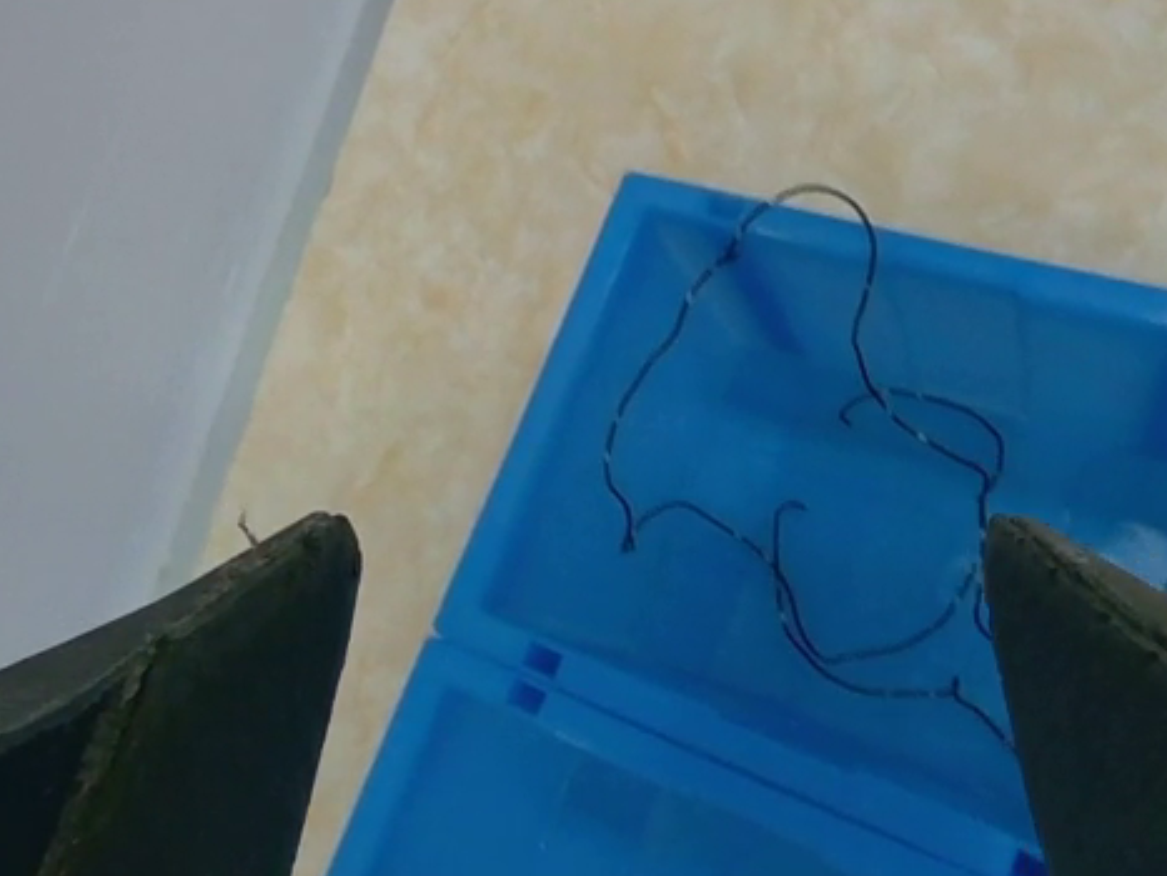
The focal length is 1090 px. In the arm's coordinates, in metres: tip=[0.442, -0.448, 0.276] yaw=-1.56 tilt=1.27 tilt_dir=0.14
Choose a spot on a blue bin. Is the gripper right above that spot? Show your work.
Blue bin: pixel (712, 727)
Going straight down, the gripper lands at: (941, 714)
Error right in the image ≈ -0.042 m
Error up in the image ≈ -0.012 m
Image right, in the arm's axes = (cos(yaw), sin(yaw)) = (cos(-1.56), sin(-1.56)) = (0.011, -1.000)
Image up, in the arm's axes = (-sin(yaw), cos(yaw)) = (1.000, 0.011)
Move = error right × image right + error up × image up = -0.042 × (0.011, -1.000) + (-0.012) × (1.000, 0.011) = (-0.012, 0.042) m
Target = tip + move = (0.442, -0.448) + (-0.012, 0.042) = (0.430, -0.406) m
Distance to move = √((-0.012)² + 0.042²) = 0.044 m
Lined up (within 0.02 m)? 0.044 ≥ 0.02, so no
